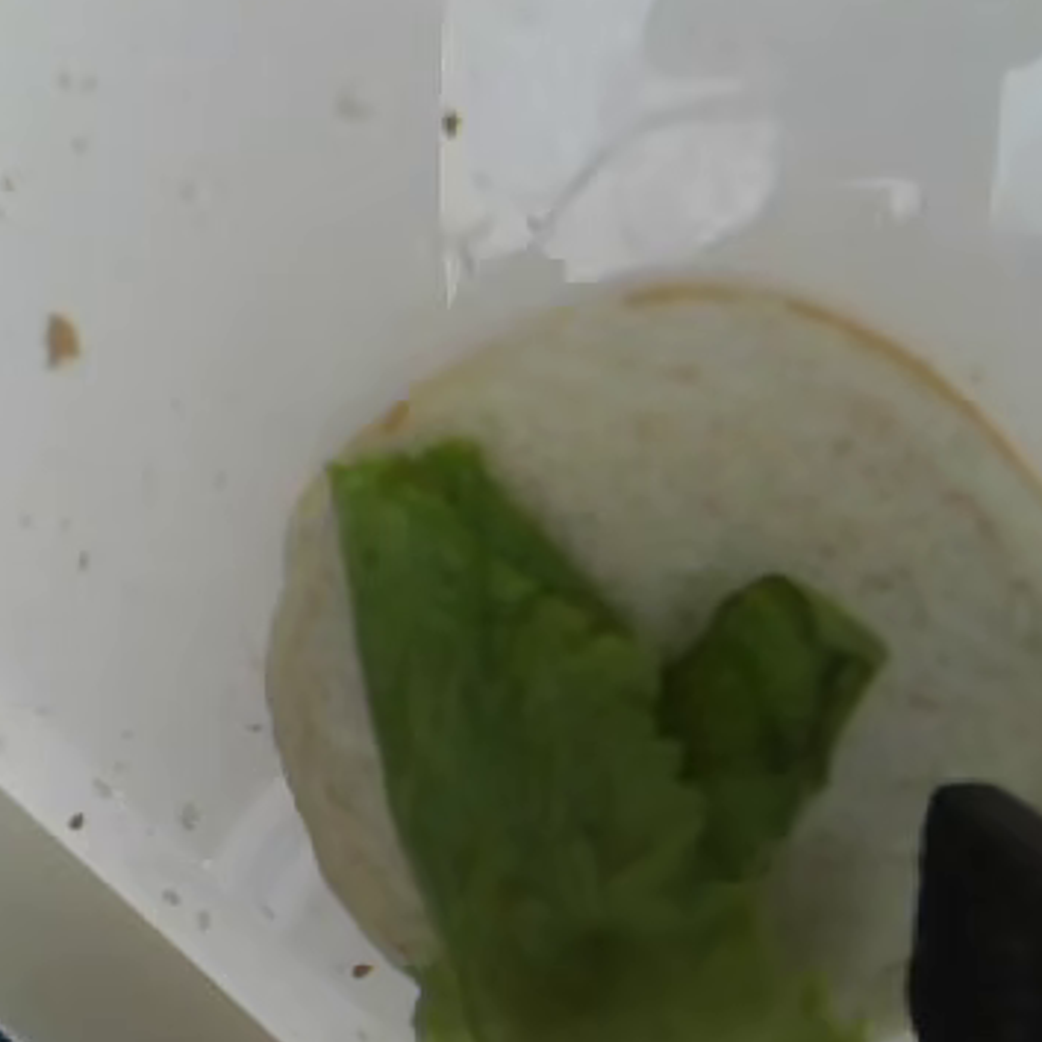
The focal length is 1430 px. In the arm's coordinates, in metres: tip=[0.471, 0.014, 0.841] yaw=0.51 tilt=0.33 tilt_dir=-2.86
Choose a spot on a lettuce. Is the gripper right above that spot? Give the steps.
Lettuce: at (557, 810)
Going straight down, the gripper lands at: (485, 774)
Gap right in the picture ≈ 0.007 m
Gap up in the picture ≈ -0.003 m
Picture right, in the arm's axes = (cos(yaw), sin(yaw)) = (cos(0.51), sin(0.51)) = (0.873, 0.488)
Picture up, in the arm's axes = (-sin(yaw), cos(yaw)) = (-0.488, 0.873)
Move = gap right * picture right + gap up * picture up = 0.007 * (0.873, 0.488) + (-0.003) * (-0.488, 0.873) = (0.008, 0.001) m
Target = tip + move = (0.471, 0.014) + (0.008, 0.001) = (0.479, 0.015) m
Distance to move = sqrt(0.008^2 + 0.001^2) = 0.008 m
Lined up (within 0.02 m)? 0.008 < 0.02, so yes
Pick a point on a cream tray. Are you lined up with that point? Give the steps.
Cream tray: at (57, 569)
Going straight down, the gripper lands at: (485, 774)
Gap right in the picture ≈ -0.070 m
Gap up in the picture ≈ -0.001 m
Picture right, in the arm's axes = (cos(yaw), sin(yaw)) = (cos(0.51), sin(0.51)) = (0.873, 0.488)
Picture up, in the arm's axes = (-sin(yaw), cos(yaw)) = (-0.488, 0.873)
Move = gap right * picture right + gap up * picture up = -0.070 * (0.873, 0.488) + (-0.001) * (-0.488, 0.873) = (-0.061, -0.035) m
Target = tip + move = (0.471, 0.014) + (-0.061, -0.035) = (0.410, -0.021) m
Distance to move = sqrt((-0.061)^2 + (-0.035)^2) = 0.070 m
Lined up (within 0.02 m)? 0.070 >= 0.02, so no
